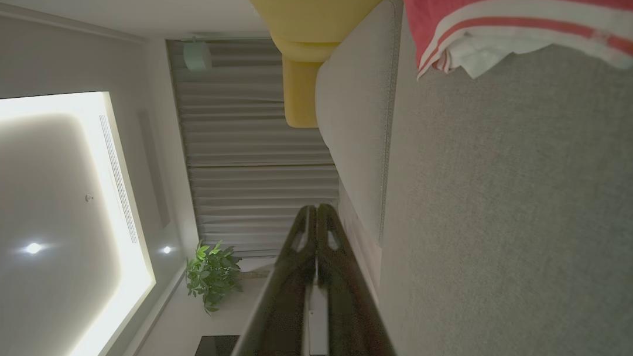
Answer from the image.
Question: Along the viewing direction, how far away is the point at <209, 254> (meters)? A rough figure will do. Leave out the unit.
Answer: 3.48

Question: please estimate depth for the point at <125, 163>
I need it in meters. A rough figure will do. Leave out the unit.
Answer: 2.95

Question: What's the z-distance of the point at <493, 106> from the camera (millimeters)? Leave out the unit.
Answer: 182

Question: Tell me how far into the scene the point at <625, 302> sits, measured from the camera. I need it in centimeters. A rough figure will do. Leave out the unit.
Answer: 11

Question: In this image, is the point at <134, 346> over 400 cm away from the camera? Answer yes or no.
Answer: No.

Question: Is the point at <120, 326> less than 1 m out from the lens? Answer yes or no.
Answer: No.

